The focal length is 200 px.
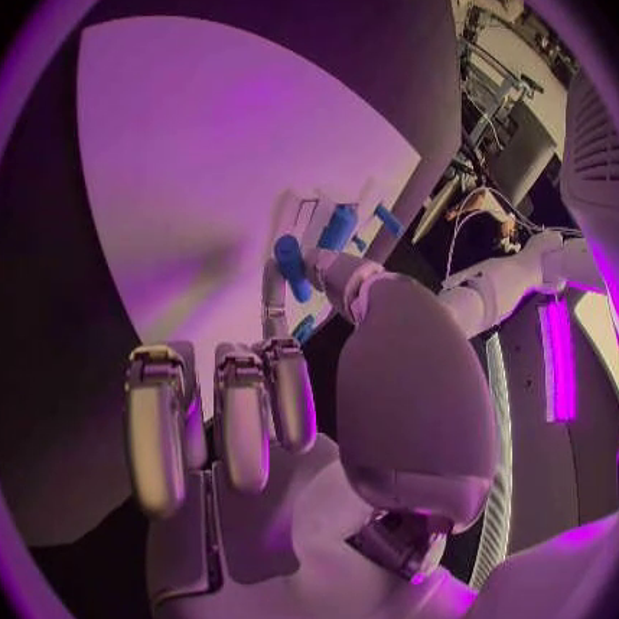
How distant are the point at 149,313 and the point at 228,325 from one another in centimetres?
8.3

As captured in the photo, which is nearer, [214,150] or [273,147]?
[214,150]

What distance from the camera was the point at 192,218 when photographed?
0.086 m

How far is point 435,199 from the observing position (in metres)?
1.398

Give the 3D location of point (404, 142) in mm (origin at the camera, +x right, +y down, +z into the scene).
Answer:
(117, -168, 193)

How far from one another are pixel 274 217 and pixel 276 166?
3.3 centimetres

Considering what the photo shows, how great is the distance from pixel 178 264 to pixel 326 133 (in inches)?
4.54

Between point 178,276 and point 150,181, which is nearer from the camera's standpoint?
point 150,181

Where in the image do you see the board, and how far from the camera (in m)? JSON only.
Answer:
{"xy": [215, 139], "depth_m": 0.070}

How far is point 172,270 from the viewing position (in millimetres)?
93

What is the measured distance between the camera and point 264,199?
0.117 metres

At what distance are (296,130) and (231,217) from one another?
0.056 metres

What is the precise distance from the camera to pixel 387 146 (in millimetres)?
174

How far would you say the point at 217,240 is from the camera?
0.108 meters

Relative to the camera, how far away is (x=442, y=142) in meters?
0.296

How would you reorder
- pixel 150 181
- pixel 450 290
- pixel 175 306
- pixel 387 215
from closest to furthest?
pixel 150 181, pixel 175 306, pixel 387 215, pixel 450 290

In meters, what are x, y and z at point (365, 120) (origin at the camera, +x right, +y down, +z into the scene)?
(0.045, -0.124, 0.128)

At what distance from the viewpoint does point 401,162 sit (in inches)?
8.84
